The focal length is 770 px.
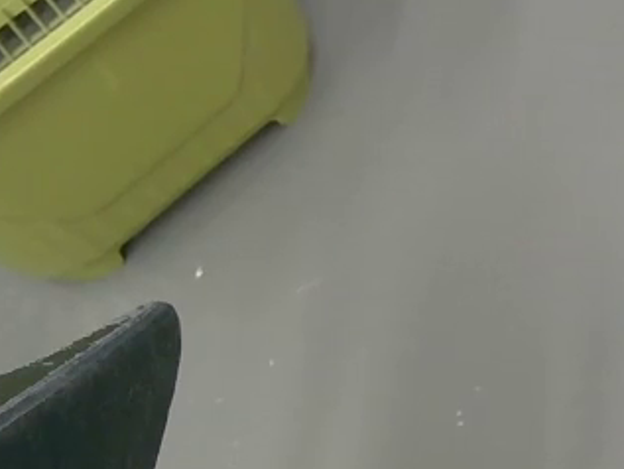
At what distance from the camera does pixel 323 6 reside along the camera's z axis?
53.6cm

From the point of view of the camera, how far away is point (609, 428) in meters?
0.355

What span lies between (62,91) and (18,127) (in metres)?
0.025

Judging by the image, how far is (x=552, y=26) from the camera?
464 millimetres

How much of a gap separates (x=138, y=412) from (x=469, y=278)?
0.303 m

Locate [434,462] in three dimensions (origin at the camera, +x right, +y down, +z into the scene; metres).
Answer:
(0.061, 0.112, 0.379)

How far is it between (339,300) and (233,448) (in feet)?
0.315

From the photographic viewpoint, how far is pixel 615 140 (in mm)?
416

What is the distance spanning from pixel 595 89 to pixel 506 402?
0.628 ft

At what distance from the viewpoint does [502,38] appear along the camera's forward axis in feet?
1.551

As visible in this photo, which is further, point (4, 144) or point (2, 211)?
point (2, 211)

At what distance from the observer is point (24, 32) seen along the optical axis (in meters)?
0.598

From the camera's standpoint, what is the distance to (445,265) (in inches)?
16.59

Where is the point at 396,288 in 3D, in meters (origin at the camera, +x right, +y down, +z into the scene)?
(0.047, 0.030, 0.426)

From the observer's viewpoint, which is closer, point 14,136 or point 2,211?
point 14,136

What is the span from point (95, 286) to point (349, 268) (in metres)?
0.164

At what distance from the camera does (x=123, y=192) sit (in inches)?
17.34

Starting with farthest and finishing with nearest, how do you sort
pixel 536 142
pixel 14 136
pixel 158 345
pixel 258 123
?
pixel 258 123 → pixel 536 142 → pixel 14 136 → pixel 158 345

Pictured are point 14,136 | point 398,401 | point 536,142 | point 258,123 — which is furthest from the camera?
point 258,123

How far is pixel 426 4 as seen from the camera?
506mm

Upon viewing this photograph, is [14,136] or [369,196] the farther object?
[369,196]

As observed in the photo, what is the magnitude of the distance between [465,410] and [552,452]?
4.7 centimetres

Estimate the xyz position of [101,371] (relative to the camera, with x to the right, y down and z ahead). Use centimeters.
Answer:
(-3.0, 2.0, 11.8)
